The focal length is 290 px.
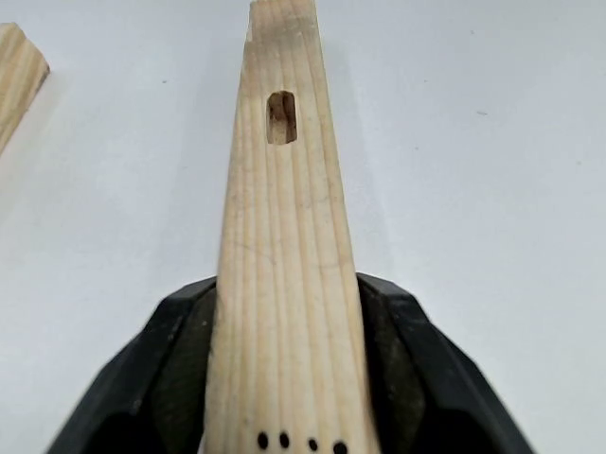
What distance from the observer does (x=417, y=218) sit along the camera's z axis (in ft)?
0.379

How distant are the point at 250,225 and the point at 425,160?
0.284 feet

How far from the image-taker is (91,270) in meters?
0.112

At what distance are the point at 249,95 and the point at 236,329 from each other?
9.6 cm

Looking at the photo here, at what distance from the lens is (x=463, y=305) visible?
9.8cm

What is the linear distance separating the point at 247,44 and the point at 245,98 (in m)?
0.036

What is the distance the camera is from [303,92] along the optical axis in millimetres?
116

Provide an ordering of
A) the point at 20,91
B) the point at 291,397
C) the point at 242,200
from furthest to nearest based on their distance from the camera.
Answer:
the point at 20,91 → the point at 242,200 → the point at 291,397

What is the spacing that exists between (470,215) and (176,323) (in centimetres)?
11.1

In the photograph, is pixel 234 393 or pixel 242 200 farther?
pixel 242 200

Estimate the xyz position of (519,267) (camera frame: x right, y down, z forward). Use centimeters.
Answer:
(7.9, 0.7, 10.3)

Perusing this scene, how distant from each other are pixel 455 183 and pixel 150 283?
13.0 cm

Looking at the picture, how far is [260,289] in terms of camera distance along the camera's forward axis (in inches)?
3.21

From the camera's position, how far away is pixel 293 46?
12.9cm

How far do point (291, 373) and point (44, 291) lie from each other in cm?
10.3

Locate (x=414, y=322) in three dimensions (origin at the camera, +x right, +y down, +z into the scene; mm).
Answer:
(26, 16, 64)

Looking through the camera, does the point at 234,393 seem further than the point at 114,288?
No

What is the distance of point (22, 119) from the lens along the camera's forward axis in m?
0.158

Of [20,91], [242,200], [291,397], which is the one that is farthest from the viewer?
[20,91]

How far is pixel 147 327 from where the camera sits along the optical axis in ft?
0.209

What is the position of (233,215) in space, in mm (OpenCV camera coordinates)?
(-22, -11, 96)

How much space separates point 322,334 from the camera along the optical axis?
0.074 meters

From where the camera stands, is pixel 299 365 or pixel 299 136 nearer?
pixel 299 365
